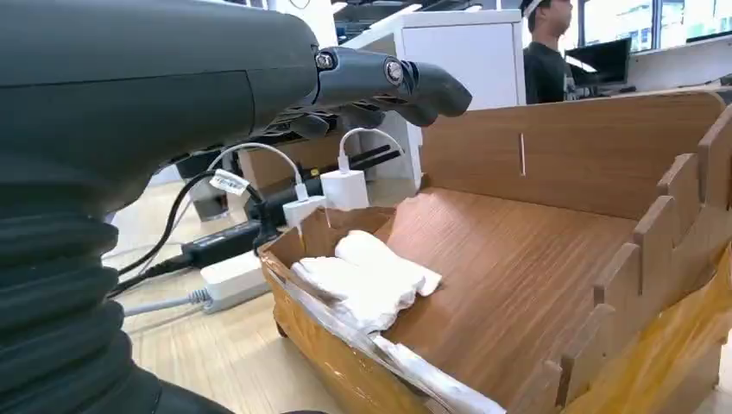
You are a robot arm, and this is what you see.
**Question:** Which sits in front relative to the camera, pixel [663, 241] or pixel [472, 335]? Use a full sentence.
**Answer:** Comparing pixel [663, 241] and pixel [472, 335], the smaller distance from the camera belongs to pixel [663, 241].

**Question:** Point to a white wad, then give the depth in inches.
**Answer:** [367, 276], 9.0in

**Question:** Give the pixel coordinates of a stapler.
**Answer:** No stapler in view, so I can't say.

